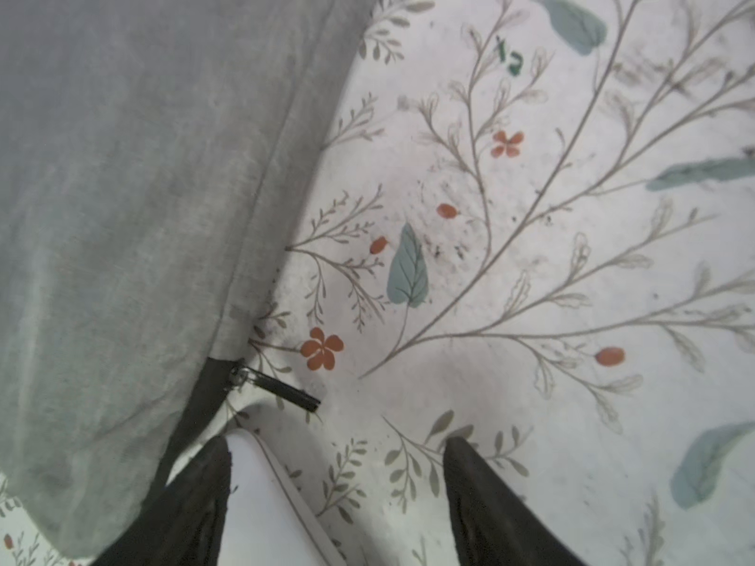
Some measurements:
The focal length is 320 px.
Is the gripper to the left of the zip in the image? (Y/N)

N.

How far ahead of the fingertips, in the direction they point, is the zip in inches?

Around 1.6 inches forward.

